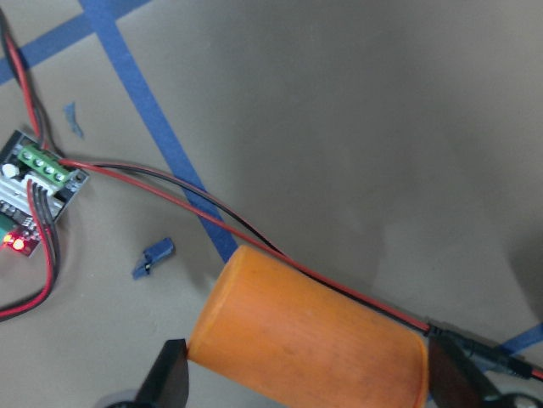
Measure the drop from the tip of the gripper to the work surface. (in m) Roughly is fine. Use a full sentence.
The fingertips are 0.04 m off the work surface.
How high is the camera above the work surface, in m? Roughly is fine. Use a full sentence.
The camera is 0.19 m above the work surface.
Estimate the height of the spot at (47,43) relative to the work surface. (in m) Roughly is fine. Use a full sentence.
The spot at (47,43) is 0.00 m above the work surface.
